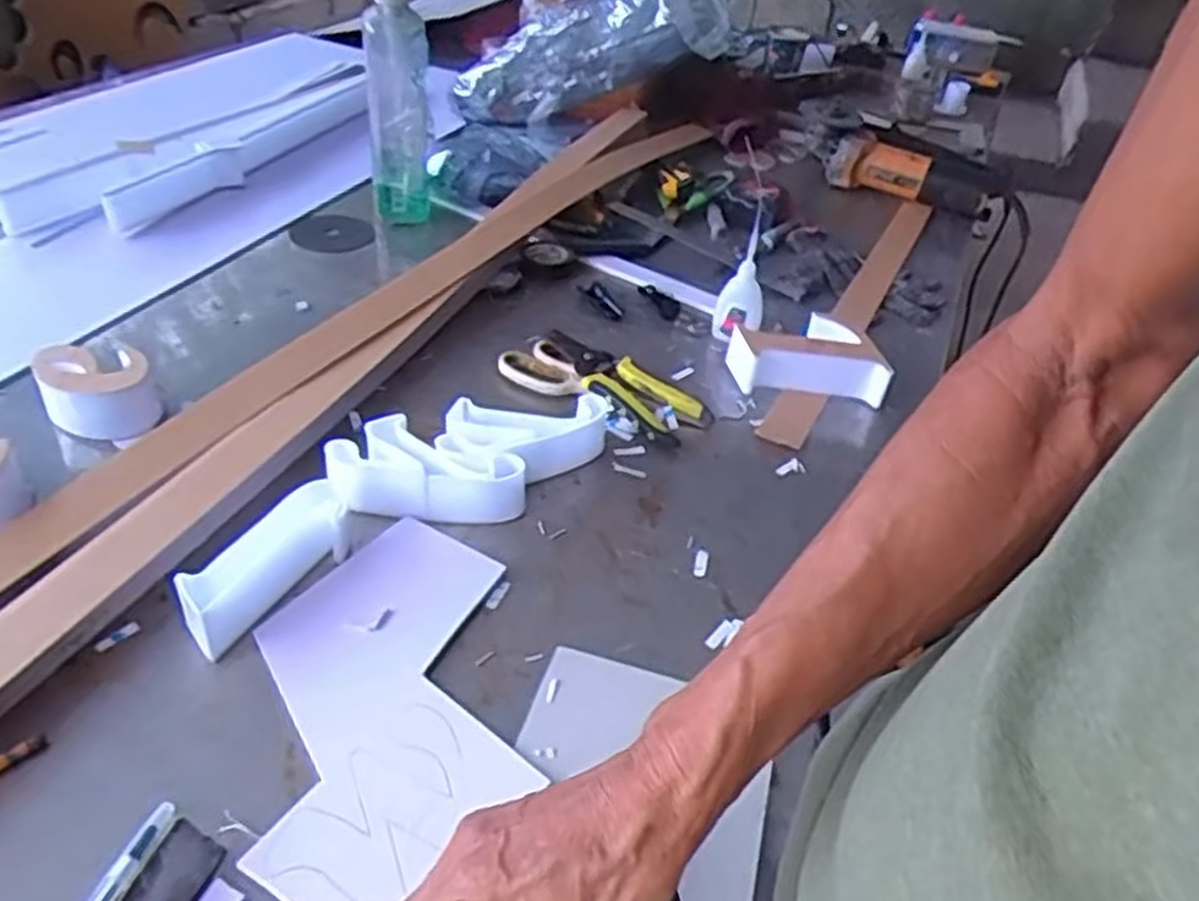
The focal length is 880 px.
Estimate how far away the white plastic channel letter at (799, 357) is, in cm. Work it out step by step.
Edges: (726, 351), (893, 370)
True span across the line of sight ≈ 15.5 cm
Apparent span = √((893 - 726)² + (370 - 351)²) = 168 px
Distance = focal length · true span / apparent span = 880 · 15.5 / 168 = 81.2 cm
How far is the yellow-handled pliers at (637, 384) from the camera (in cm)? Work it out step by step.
Edges: (548, 332), (704, 428)
True span across the line of sight ≈ 15.9 cm
Apparent span = √((704 - 548)² + (428 - 332)²) = 183 px
Distance = focal length · true span / apparent span = 880 · 15.9 / 183 = 76.5 cm
